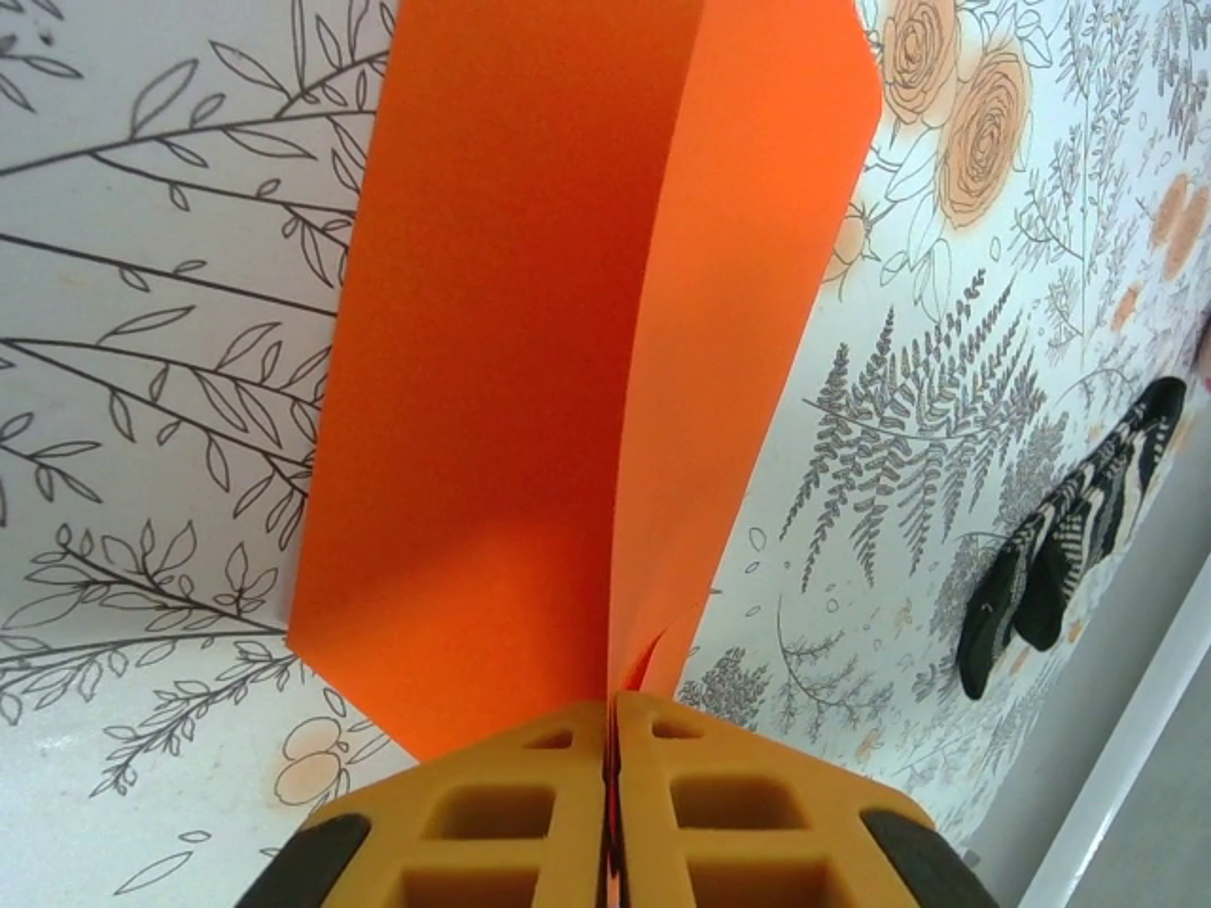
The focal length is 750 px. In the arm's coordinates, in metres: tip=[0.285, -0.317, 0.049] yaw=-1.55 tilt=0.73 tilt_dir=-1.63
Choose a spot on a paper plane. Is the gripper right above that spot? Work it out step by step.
Paper plane: at (530, 379)
Where the gripper would land: (570, 694)
Gap right in the picture ≈ 0.004 m
Gap up in the picture ≈ 0.042 m
Picture right, in the arm's axes = (cos(yaw), sin(yaw)) = (cos(-1.55), sin(-1.55)) = (0.021, -1.000)
Picture up, in the arm's axes = (-sin(yaw), cos(yaw)) = (1.000, 0.021)
Move = gap right × picture right + gap up × picture up = 0.004 × (0.021, -1.000) + 0.042 × (1.000, 0.021) = (0.042, -0.003) m
Goal = tip + move = (0.285, -0.317) + (0.042, -0.003) = (0.327, -0.320) m
Distance to move = √(0.042² + (-0.003)²) = 0.042 m
Lined up (within 0.02 m)? 0.042 ≥ 0.02, so no
